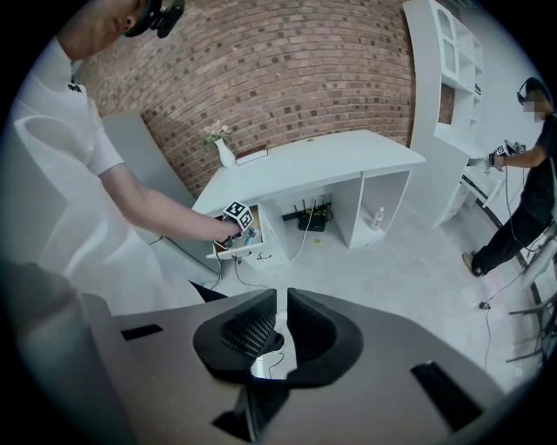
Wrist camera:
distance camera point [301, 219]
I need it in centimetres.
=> It's 148 centimetres away.
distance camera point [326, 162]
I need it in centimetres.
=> It's 64 centimetres away.
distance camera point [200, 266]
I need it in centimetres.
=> It's 106 centimetres away.
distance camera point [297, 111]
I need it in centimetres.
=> It's 84 centimetres away.
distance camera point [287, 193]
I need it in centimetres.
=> It's 60 centimetres away.
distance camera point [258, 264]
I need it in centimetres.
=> It's 116 centimetres away.
